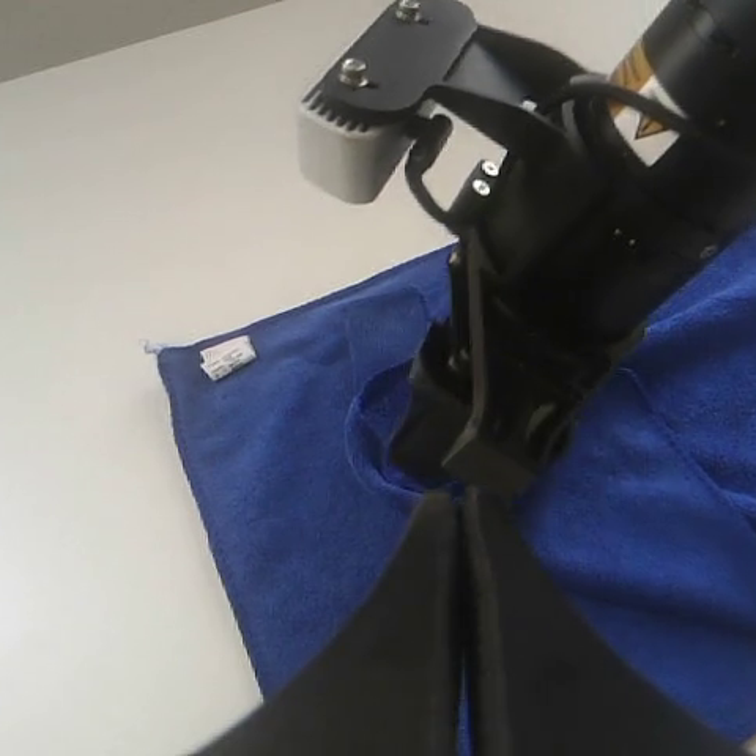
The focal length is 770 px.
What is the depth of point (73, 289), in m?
0.459
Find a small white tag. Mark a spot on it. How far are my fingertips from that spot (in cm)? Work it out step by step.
Where the fingertips would meet: at (460, 549), depth ≈ 12.0 cm
Small white tag: at (227, 359), depth ≈ 41.8 cm
Ahead = object depth − fingertip depth = 41.8 − 12.0 = 29.8 cm
Right of the fingertips ≈ -12.1 cm
Down from the fingertips ≈ -2.3 cm
Total distance = √(ahead² + right² + down²) = √(29.8² + (-12.1)² + (-2.3)²) = 32.2 cm
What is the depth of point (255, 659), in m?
0.319
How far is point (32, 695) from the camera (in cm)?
31.5
